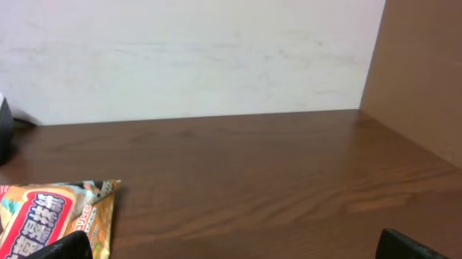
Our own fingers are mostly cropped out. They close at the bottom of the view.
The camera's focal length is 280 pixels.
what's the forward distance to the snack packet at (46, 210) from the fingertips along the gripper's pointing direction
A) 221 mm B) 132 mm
B) 132 mm
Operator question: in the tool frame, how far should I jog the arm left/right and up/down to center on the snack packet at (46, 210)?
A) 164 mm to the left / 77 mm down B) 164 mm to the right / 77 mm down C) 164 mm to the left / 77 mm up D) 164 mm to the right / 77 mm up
A) 164 mm to the left / 77 mm down
